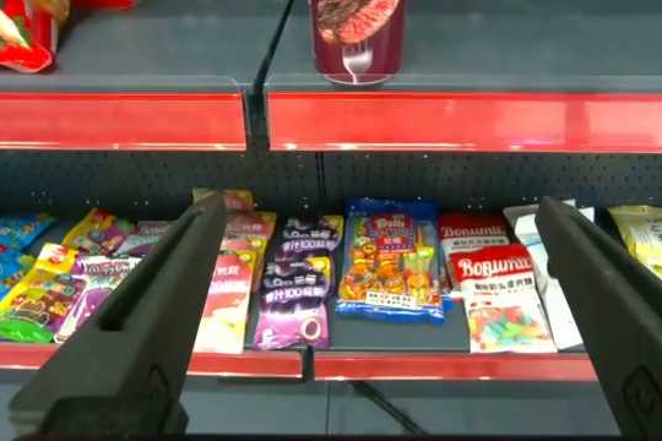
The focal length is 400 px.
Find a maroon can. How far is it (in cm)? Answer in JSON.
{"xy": [358, 25], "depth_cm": 25.6}
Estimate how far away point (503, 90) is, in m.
0.28
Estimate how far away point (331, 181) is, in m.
0.75
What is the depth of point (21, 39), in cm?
30.8
